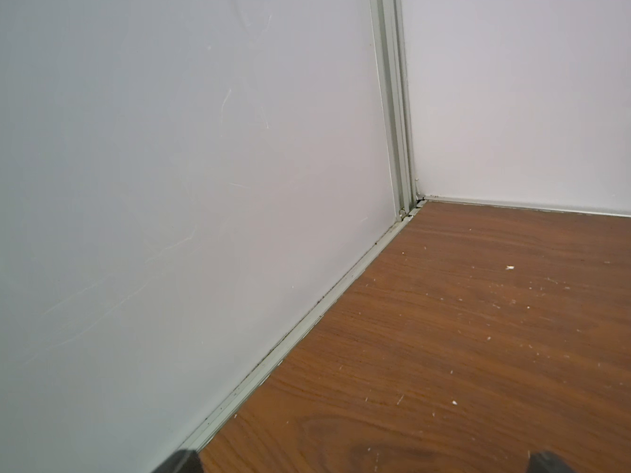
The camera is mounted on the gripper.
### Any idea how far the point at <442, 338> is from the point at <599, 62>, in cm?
34.1cm

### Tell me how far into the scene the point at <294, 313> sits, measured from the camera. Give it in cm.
39.8cm

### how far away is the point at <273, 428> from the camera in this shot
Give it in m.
0.248m

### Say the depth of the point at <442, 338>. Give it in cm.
27.0cm

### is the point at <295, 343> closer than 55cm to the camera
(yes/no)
yes

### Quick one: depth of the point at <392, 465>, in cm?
19.4cm

